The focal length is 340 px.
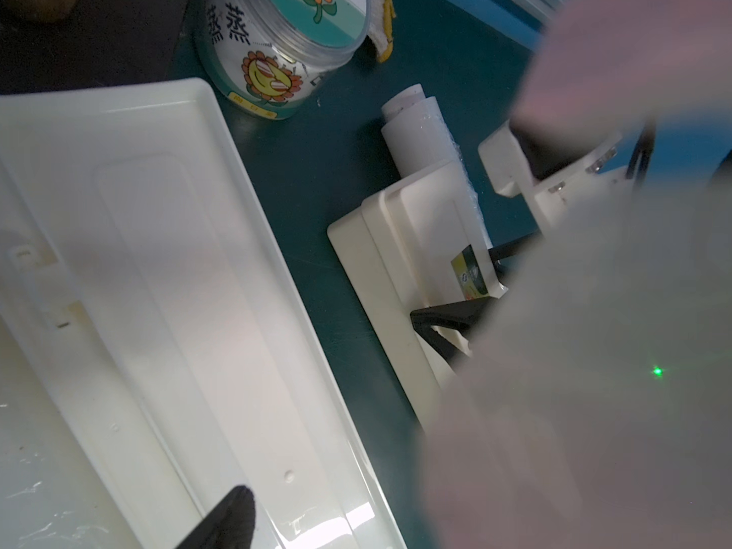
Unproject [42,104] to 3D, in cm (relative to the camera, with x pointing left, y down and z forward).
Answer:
(11.3, -5.6, 12.8)

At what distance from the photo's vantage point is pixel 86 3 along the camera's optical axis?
0.660ft

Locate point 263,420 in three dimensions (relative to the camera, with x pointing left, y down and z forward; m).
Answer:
(0.049, 0.067, 0.163)

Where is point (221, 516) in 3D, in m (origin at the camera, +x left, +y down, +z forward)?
(0.033, 0.052, 0.077)

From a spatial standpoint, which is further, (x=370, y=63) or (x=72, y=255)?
(x=370, y=63)

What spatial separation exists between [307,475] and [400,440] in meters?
0.143

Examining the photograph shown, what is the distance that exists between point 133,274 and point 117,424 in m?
0.065

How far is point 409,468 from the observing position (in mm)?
297

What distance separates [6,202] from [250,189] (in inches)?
3.20

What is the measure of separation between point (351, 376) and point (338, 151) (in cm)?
17.5

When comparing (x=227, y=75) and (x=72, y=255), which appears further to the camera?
(x=227, y=75)

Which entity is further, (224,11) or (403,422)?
(403,422)

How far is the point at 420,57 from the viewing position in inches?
14.53

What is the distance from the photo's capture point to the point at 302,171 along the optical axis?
0.886ft

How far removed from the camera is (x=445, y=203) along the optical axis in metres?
0.247

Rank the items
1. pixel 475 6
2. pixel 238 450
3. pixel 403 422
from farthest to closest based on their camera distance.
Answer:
1. pixel 475 6
2. pixel 403 422
3. pixel 238 450

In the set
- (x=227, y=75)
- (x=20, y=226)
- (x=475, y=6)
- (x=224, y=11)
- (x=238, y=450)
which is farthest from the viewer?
(x=475, y=6)

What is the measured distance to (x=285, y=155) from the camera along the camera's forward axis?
0.863 ft

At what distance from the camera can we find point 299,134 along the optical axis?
272 millimetres

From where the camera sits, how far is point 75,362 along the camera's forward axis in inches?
5.76

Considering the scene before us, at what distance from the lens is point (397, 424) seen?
295mm

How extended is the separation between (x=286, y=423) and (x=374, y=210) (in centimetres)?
13.4

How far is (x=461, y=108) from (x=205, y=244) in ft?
1.165
